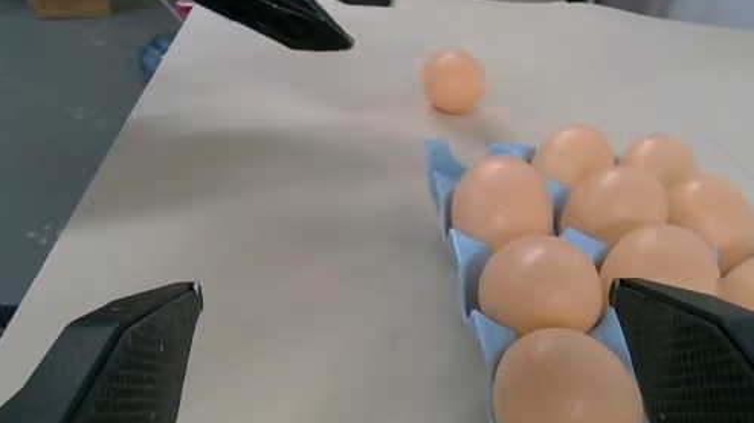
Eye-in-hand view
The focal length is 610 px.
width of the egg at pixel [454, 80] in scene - 4.3 centimetres
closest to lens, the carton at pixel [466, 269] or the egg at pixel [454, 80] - the carton
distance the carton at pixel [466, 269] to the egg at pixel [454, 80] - 21.4 centimetres
